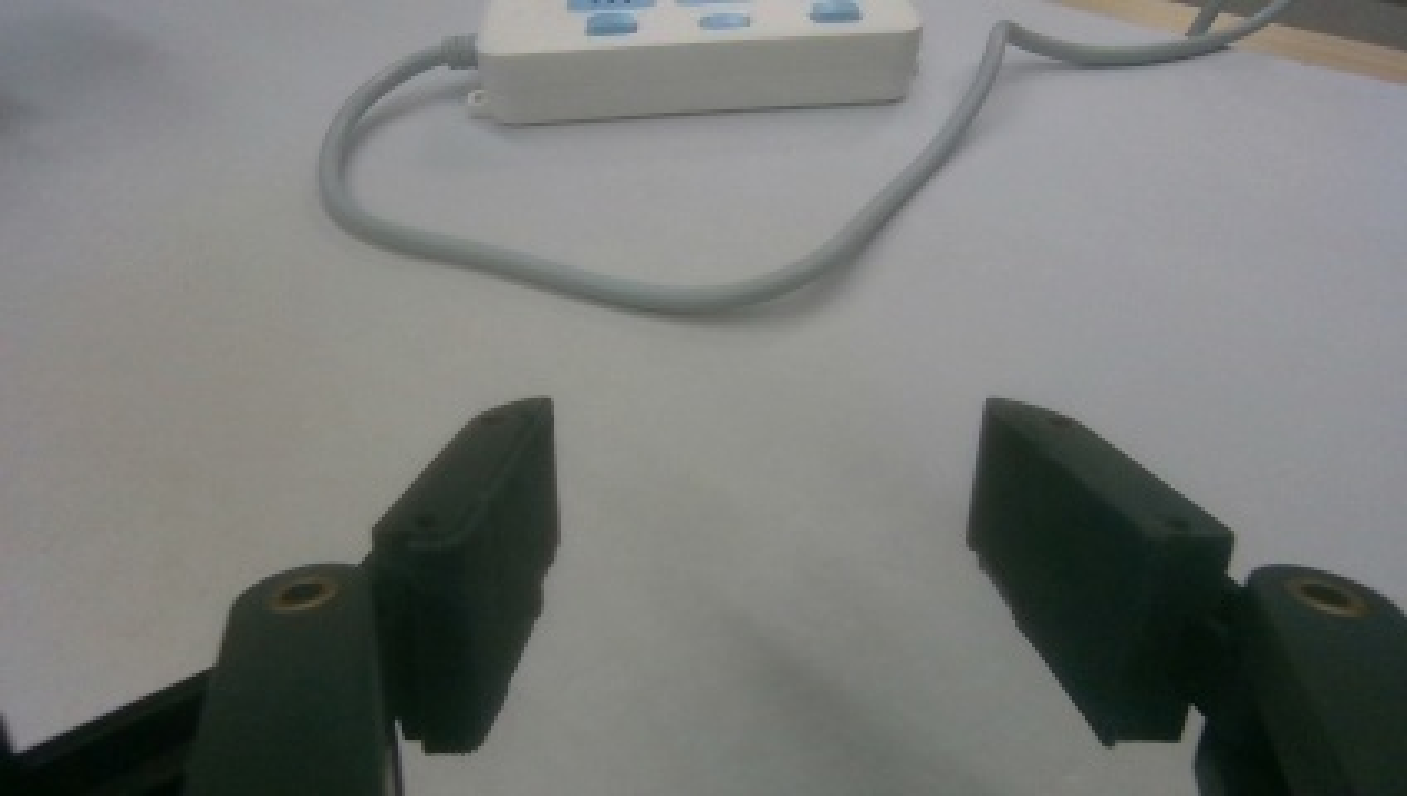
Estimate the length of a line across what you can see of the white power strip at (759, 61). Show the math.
True size ~ 16.1 cm
Endpoints: (479, 61), (914, 61)
Size in the image = 914 - 479 = 435 px
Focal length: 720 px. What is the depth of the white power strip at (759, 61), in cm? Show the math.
Depth = focal length * true size / size in the image = 720 * 16.1 / 435 = 26.6 cm
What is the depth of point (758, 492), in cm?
17.4
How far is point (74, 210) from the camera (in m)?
0.249
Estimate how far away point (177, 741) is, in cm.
6.3
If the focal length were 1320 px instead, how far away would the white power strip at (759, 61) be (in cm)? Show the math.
Depth = focal length * true size / size in the image = 1320 * 16.1 / 435 = 48.9 cm
